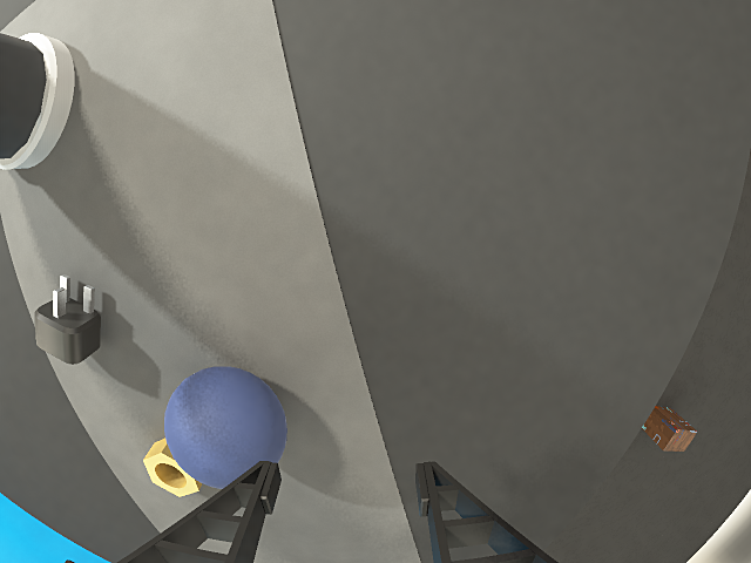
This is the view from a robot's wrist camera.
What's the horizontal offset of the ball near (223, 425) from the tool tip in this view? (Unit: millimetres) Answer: 59 mm to the left
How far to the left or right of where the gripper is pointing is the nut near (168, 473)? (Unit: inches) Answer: 5.5 in to the left
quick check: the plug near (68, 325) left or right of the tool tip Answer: left
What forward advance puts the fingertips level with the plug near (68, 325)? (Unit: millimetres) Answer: 65 mm
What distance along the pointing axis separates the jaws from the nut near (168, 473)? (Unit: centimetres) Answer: 8.8 cm
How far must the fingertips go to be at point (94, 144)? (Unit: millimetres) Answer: 215 mm
